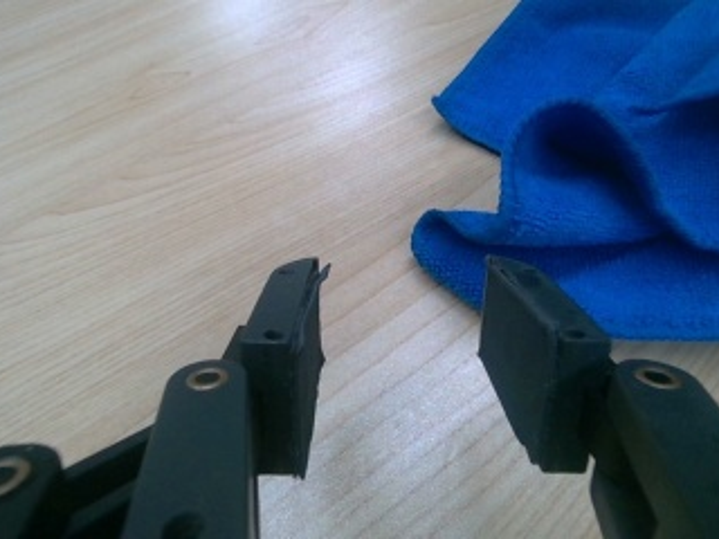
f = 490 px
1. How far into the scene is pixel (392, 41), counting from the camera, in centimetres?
25 centimetres
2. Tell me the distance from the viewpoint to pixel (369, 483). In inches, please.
5 inches
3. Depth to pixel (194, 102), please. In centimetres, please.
23 centimetres
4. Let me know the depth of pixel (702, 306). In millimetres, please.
141 millimetres
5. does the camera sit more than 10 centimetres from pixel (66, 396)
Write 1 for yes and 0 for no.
1
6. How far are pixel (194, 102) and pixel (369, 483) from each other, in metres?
0.19 metres
